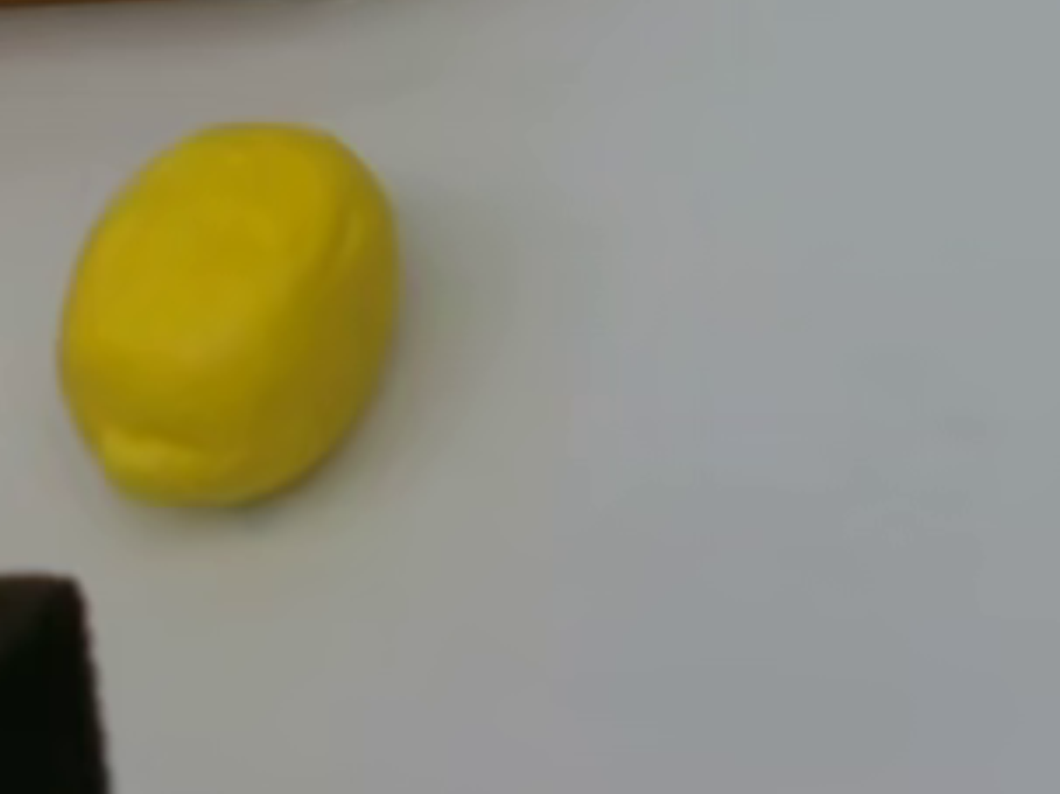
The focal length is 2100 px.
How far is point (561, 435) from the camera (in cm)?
44.4
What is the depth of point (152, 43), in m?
0.53
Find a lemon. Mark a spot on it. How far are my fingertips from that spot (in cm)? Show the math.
Where the fingertips would meet: at (851, 670), depth ≈ 12.0 cm
Lemon: at (229, 316), depth ≈ 40.2 cm
Forward = object depth - fingertip depth = 40.2 - 12.0 = 28.2 cm
Right of the fingertips ≈ -10.7 cm
Down from the fingertips ≈ 0.5 cm
Straight-line distance = √(forward² + right² + down²) = √(28.2² + (-10.7)² + 0.5²) = 30.2 cm
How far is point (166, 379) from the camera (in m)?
0.40
